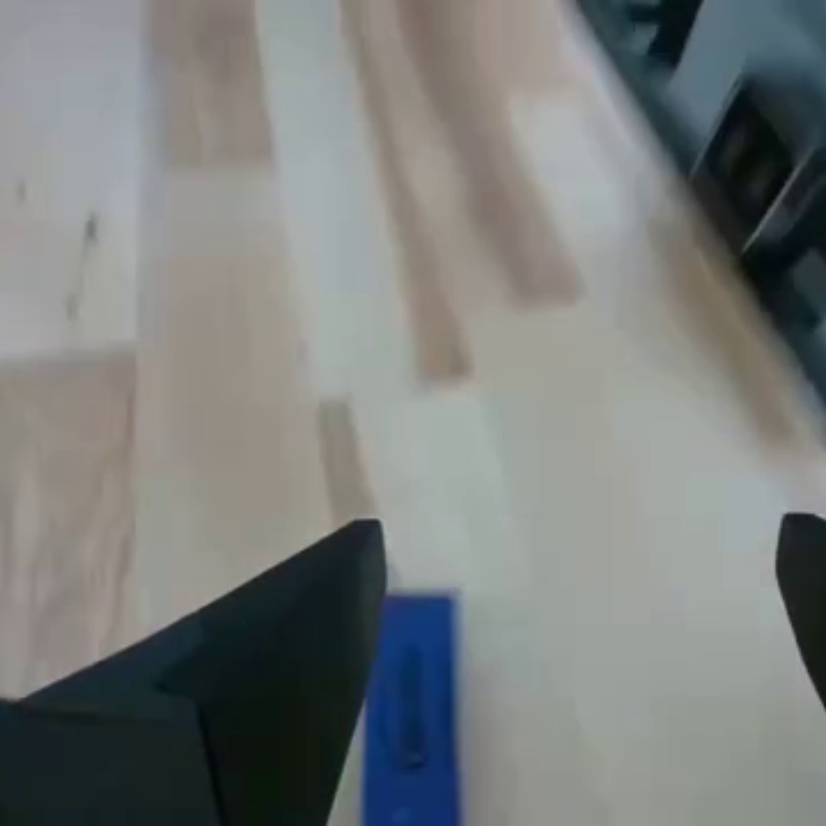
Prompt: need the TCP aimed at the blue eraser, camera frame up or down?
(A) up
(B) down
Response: (B)

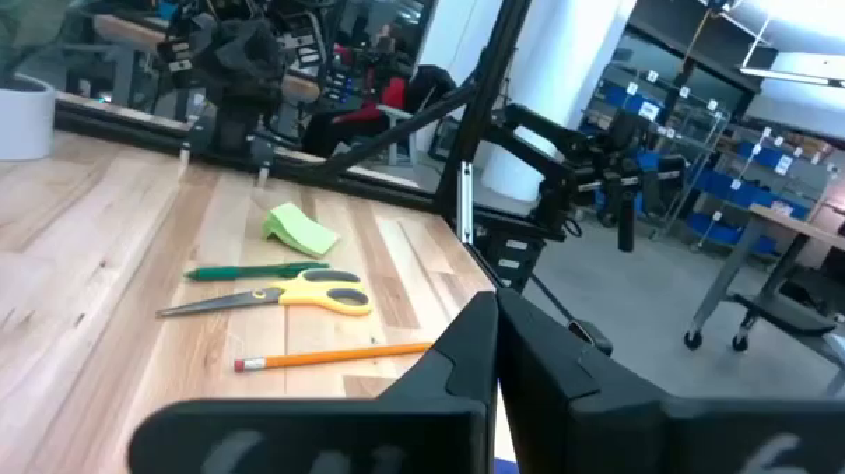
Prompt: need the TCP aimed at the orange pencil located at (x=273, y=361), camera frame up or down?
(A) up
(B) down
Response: (B)

